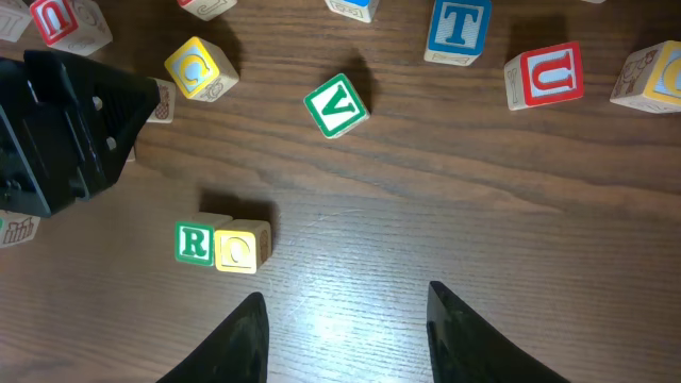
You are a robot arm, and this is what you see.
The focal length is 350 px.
Should the arm shift up or down, in the image from its camera, to be aimed at the green block at pixel (338, 112)?
Answer: up
Would moving the gripper 6 centimeters in its pointing direction leave it still before the green block at pixel (338, 112)? Return a boolean.
Answer: true
How big is the gap between the gripper tips and the yellow-faced cube at pixel (199, 67)?
Answer: 19.2 centimeters
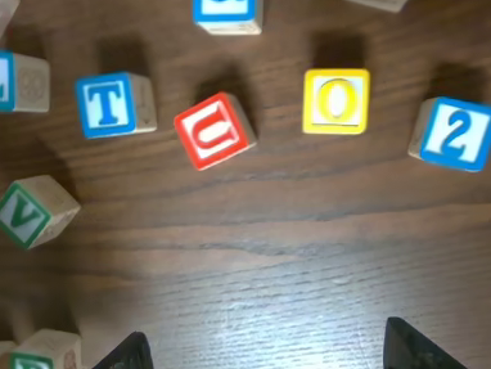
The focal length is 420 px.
Should the arm shift up or down, in the image from its camera, to be aimed at the yellow block at pixel (338, 88)?
Answer: up
Would moving the gripper 30 centimeters in its pointing direction leave it still before the yellow block at pixel (338, 88)? Return a boolean.
Answer: false
How big is the gap between the gripper tips and the red-lettered cube at pixel (215, 131)?
Answer: 13.7 centimeters
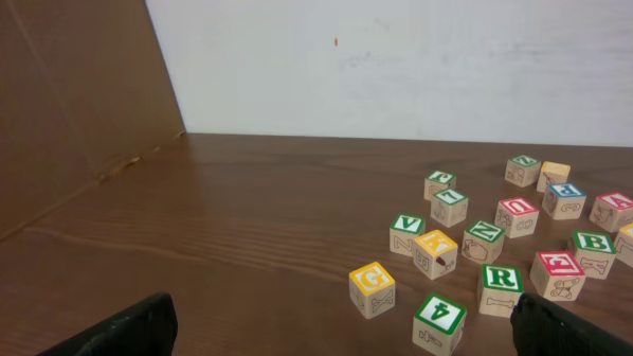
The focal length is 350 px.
Would moving the gripper 23 centimeters in its pointing direction leave it still before the small green-lettered wooden cube at pixel (500, 281)? Return a boolean.
Answer: false
How big is the gap between the gripper tips and the yellow-faced cube at pixel (436, 248)?
Answer: 24.2 centimeters
